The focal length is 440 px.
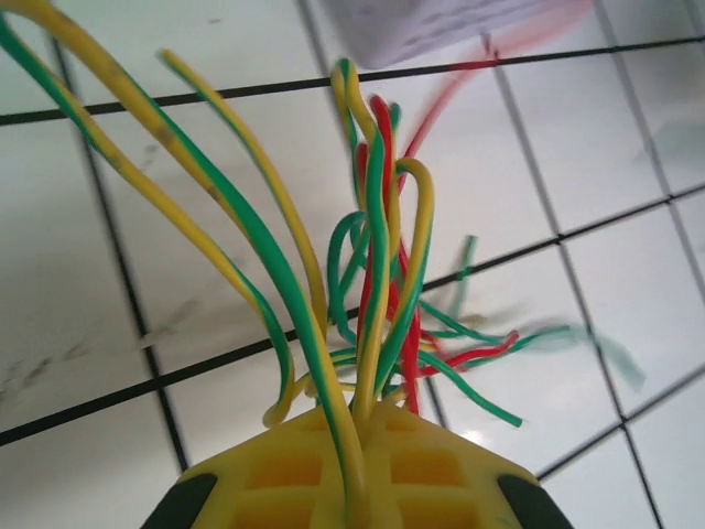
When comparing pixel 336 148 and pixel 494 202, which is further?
pixel 494 202

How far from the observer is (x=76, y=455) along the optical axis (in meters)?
0.14

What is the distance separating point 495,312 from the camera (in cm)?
20.4

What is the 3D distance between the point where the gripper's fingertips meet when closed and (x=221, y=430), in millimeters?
79

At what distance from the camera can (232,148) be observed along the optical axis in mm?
172

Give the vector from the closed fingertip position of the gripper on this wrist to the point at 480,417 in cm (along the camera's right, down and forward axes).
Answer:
(5.6, 3.2, 9.9)

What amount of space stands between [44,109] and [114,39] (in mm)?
38

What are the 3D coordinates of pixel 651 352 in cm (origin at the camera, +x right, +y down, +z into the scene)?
(16.6, 4.7, 23.8)

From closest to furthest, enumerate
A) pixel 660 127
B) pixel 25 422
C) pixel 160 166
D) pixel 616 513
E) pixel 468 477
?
pixel 468 477 < pixel 25 422 < pixel 160 166 < pixel 616 513 < pixel 660 127

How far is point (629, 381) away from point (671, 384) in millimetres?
33

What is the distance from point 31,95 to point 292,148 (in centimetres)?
9.2

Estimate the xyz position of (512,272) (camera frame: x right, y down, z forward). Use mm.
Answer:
(79, 3, 212)

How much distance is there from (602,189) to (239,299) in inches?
8.24

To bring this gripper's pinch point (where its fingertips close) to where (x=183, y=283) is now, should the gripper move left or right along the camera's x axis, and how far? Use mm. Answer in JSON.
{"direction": "left", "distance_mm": 62}

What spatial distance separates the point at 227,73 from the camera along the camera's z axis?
176 millimetres

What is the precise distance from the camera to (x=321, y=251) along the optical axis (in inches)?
6.99

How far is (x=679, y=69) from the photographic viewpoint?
0.29 metres

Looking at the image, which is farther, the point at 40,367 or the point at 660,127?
the point at 660,127

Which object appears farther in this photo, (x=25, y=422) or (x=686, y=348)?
(x=686, y=348)

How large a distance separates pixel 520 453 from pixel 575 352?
5.9cm

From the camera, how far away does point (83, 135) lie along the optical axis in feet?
0.50

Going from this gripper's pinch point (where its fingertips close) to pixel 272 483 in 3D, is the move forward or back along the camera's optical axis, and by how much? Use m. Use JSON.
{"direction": "back", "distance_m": 0.022}

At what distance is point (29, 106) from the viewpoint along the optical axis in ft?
0.49

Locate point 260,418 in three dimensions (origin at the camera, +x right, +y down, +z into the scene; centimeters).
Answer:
(-3.3, 5.5, 15.9)

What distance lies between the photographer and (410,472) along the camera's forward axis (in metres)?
0.07

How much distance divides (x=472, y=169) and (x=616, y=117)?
11.9 centimetres

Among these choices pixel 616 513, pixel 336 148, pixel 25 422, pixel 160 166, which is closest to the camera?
pixel 25 422
